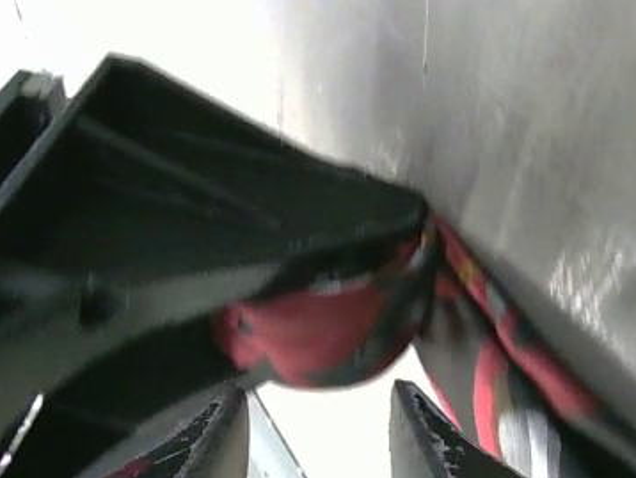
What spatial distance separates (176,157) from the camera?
0.158 m

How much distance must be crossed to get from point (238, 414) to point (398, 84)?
0.280 ft

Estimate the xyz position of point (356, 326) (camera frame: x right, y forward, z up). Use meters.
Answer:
(0.009, 0.158, -0.020)

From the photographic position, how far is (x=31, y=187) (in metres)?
0.134

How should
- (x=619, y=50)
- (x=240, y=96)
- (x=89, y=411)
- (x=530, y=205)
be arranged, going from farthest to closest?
(x=240, y=96)
(x=89, y=411)
(x=530, y=205)
(x=619, y=50)

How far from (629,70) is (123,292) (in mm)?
92

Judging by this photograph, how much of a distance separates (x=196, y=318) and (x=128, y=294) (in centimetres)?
5.0

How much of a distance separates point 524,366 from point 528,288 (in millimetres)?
17

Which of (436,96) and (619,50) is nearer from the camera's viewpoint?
(619,50)

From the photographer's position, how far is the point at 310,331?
0.157 m

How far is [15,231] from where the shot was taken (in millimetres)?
129

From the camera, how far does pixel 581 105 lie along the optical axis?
0.382ft

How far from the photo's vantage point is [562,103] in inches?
4.73

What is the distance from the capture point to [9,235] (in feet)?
0.419

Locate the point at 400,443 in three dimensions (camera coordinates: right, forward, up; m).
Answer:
(0.015, 0.123, -0.037)

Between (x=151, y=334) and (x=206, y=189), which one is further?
(x=151, y=334)

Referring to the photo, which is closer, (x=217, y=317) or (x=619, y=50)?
(x=619, y=50)

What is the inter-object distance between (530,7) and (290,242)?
0.208 feet

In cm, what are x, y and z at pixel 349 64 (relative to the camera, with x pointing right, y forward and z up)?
(0.8, 18.1, 4.4)

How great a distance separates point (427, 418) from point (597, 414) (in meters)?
0.039

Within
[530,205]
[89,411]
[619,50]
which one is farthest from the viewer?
[89,411]

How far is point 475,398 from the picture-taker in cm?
16.1

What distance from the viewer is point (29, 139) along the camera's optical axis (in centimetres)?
15.7
